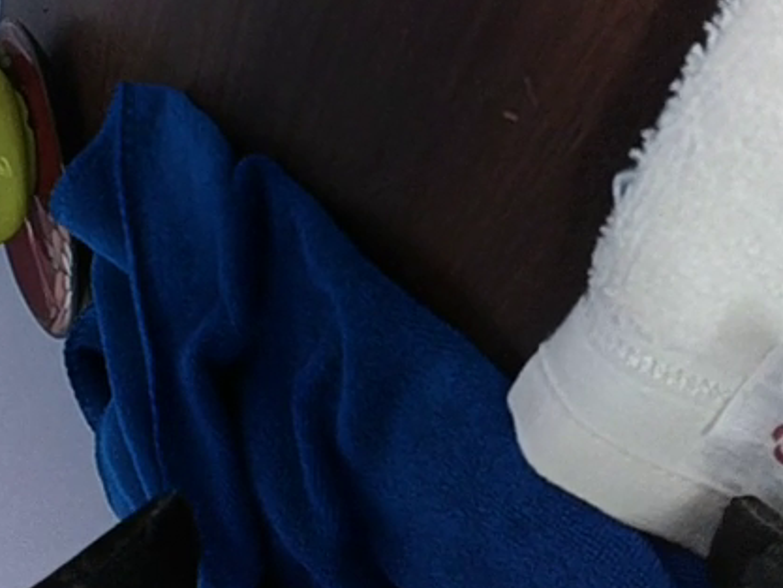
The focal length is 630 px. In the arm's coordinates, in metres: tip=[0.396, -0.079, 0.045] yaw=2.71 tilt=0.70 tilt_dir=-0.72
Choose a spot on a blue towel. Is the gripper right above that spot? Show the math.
Blue towel: at (256, 374)
Spot straight below the gripper: (526, 484)
Gap right in the picture: about -0.078 m
Gap up in the picture: about -0.003 m
Picture right, in the arm's axes = (cos(yaw), sin(yaw)) = (cos(2.71), sin(2.71)) = (-0.908, 0.418)
Picture up, in the arm's axes = (-sin(yaw), cos(yaw)) = (-0.418, -0.908)
Move = gap right * picture right + gap up * picture up = -0.078 * (-0.908, 0.418) + (-0.003) * (-0.418, -0.908) = (0.072, -0.030) m
Target = tip + move = (0.396, -0.079) + (0.072, -0.030) = (0.468, -0.109) m
Length of the move = sqrt(0.072^2 + (-0.030)^2) = 0.078 m
Lined up (within 0.02 m)? 0.078 >= 0.02, so no
